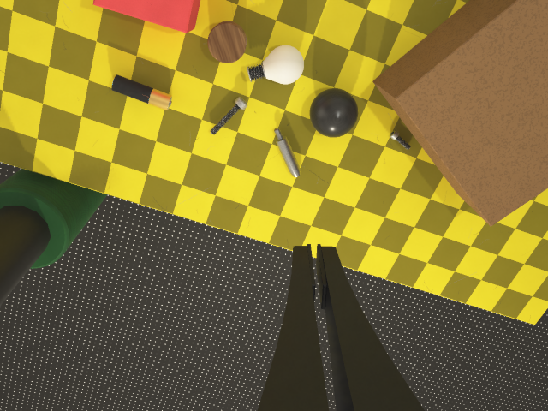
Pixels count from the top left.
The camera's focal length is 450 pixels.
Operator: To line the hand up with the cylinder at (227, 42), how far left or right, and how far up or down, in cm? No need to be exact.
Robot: Left: 5 cm; up: 3 cm
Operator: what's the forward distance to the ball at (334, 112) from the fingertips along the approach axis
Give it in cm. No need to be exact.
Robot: 26 cm
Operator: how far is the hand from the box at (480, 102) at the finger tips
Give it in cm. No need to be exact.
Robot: 28 cm
